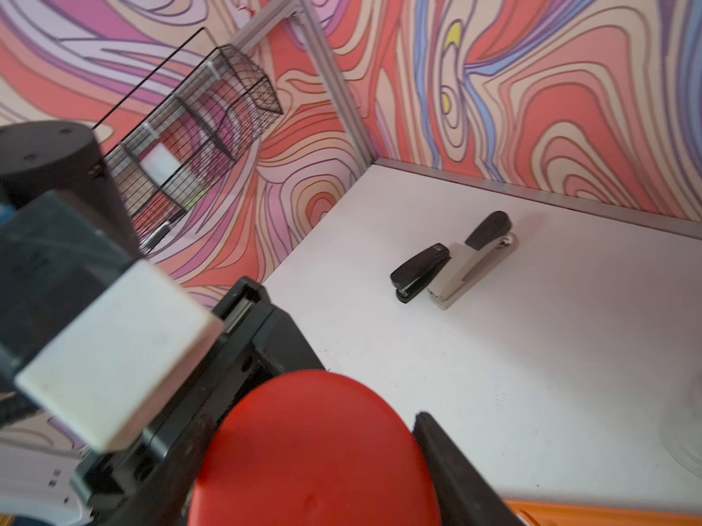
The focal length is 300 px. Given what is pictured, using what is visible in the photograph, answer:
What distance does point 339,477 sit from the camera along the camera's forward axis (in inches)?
2.87

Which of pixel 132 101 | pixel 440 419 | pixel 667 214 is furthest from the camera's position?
pixel 132 101

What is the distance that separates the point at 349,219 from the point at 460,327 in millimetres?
355

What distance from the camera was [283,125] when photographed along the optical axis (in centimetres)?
67.0

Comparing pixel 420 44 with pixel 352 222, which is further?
pixel 352 222

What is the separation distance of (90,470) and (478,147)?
630 millimetres

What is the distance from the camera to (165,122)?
504 millimetres

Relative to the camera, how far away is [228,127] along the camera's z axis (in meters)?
0.576

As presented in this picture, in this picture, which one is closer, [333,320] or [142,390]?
[142,390]

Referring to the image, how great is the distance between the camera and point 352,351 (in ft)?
1.610

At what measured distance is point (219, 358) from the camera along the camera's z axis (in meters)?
0.128

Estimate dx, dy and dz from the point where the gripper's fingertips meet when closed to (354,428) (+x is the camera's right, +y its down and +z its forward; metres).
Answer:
(0.011, -0.009, -0.015)

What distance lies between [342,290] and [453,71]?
1.293 feet

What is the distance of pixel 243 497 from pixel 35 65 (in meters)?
0.660

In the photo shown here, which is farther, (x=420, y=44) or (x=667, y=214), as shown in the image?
(x=420, y=44)

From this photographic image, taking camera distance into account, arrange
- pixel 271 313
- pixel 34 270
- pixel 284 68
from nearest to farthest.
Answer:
1. pixel 34 270
2. pixel 271 313
3. pixel 284 68

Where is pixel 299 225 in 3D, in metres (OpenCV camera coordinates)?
(-0.145, -0.096, 0.786)

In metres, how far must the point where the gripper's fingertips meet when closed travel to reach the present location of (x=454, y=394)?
0.347

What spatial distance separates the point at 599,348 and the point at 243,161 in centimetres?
66.5

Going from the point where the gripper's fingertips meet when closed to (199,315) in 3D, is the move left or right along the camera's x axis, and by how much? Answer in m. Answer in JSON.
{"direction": "left", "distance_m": 0.025}

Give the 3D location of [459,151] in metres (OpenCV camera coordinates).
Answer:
(0.207, -0.204, 0.604)

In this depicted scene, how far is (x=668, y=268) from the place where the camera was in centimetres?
38.2

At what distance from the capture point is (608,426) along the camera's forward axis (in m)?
0.323

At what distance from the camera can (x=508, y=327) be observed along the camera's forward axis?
0.414 meters

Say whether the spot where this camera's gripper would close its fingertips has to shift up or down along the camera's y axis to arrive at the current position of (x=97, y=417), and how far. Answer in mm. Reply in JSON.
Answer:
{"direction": "up", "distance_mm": 23}

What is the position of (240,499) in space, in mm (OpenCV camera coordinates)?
(-27, 53, 68)

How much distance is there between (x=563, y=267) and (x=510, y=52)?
27.8cm
